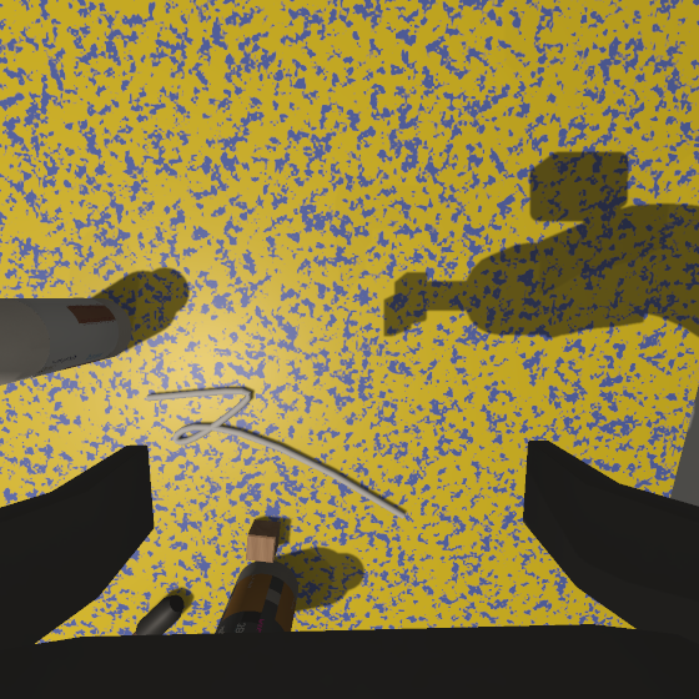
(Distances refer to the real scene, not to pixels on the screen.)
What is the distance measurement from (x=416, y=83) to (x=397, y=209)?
7.8 cm

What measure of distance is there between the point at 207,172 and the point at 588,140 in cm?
24.9

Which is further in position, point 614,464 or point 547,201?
point 614,464

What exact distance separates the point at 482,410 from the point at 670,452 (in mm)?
140

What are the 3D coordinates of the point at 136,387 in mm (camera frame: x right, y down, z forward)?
(-152, 27, 272)

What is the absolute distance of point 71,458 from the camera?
0.280m

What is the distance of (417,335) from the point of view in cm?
26.4

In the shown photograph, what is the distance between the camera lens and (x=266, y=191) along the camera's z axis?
0.827ft

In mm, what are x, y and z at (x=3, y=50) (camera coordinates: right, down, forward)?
(-221, -191, 242)

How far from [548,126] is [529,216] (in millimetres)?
56

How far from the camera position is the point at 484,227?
254 mm

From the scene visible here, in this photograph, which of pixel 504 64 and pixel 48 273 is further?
pixel 48 273

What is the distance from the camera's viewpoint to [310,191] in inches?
9.92

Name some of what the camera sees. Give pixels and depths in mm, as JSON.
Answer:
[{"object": "block", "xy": [262, 541], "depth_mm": 266}, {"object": "bottle", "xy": [58, 335], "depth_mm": 200}, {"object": "plug", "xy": [161, 617], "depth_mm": 276}]

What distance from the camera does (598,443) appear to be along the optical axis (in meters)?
0.273

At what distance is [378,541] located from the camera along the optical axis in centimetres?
28.6

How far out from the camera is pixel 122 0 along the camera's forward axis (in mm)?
237
